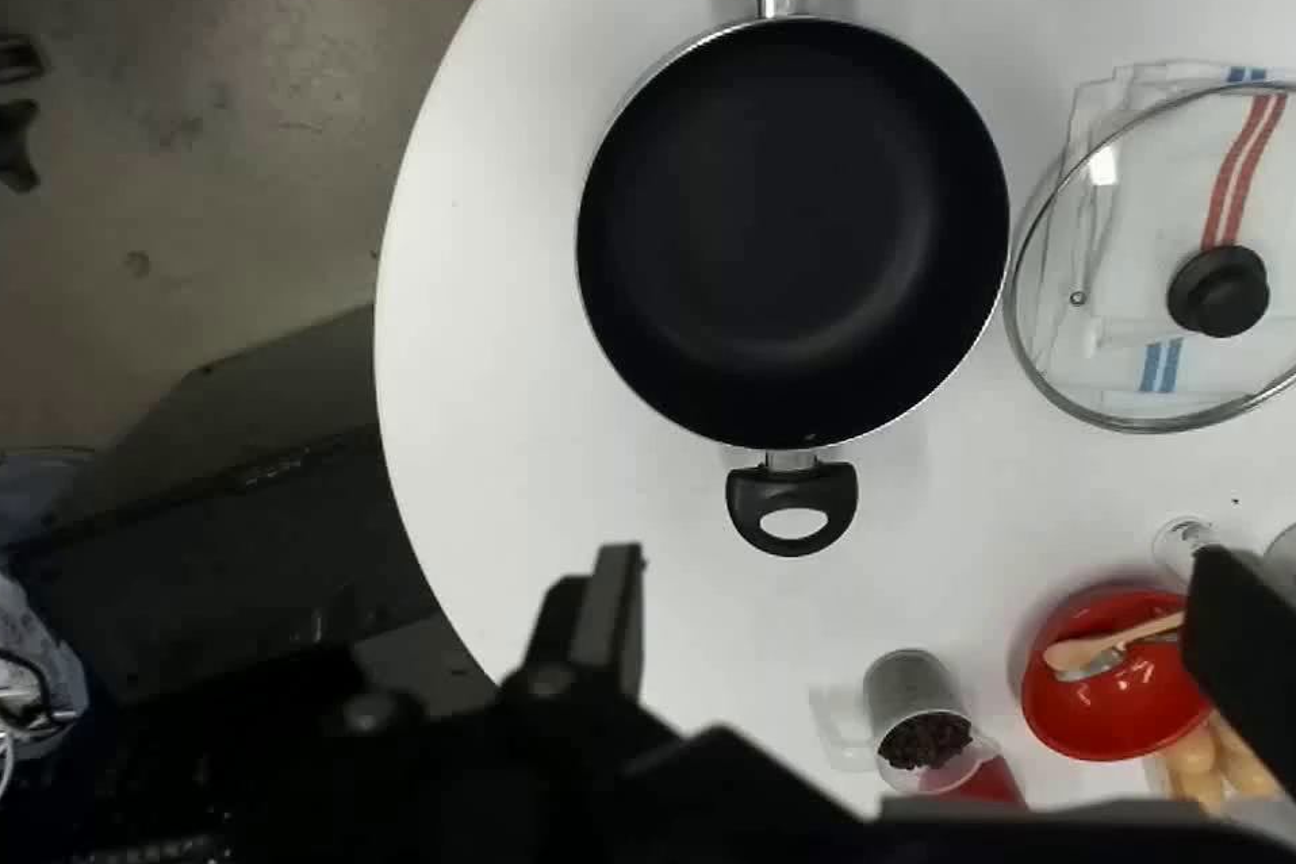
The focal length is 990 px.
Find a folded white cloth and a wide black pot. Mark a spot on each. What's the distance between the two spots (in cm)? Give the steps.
Folded white cloth: at (1147, 89), depth ≈ 62.8 cm
Wide black pot: at (790, 237), depth ≈ 66.0 cm
Offset in the image plane ≈ 24.0 cm
Depth offset = 66.0 − 62.8 = 3.2 cm
Distance = √(offset in the image plane² + depth offset²) = √(24.0² + 3.2²) = 24.2 cm
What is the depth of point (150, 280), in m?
1.443
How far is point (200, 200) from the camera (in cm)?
139.7
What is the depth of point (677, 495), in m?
0.748
